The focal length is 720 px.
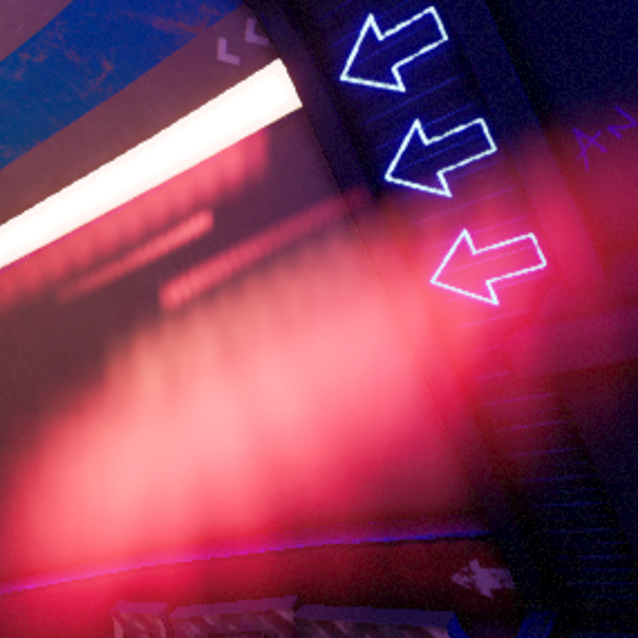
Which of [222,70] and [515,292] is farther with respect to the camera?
[222,70]

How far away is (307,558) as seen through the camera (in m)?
12.2

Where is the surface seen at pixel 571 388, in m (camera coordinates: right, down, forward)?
(2.75, 0.73, 8.86)

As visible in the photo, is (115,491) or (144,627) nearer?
(144,627)

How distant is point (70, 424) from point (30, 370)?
1.38 metres

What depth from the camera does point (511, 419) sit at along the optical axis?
9777 mm

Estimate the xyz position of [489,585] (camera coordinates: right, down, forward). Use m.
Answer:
(2.20, 3.60, 10.86)

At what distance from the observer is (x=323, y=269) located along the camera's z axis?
1092 cm

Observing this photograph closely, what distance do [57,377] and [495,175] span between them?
9.35 m

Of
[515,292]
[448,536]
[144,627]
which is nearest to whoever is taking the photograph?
[515,292]

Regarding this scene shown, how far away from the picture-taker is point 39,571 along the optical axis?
15.5m

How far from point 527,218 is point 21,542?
41.8 ft

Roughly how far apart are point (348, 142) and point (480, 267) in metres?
2.24

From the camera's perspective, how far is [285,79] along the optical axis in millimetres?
10376

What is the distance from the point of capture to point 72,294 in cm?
1313

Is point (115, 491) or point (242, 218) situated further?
point (115, 491)

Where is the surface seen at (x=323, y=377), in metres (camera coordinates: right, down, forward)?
(-0.02, 0.87, 11.60)

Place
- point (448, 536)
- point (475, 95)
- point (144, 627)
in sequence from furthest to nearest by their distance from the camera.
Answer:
point (144, 627), point (448, 536), point (475, 95)

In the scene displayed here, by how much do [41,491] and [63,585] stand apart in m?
1.92

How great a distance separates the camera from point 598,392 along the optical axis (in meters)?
8.74

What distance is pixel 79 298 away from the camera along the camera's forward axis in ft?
43.0

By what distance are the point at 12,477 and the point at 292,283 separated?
8.28 metres

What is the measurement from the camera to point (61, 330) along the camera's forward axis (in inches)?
532
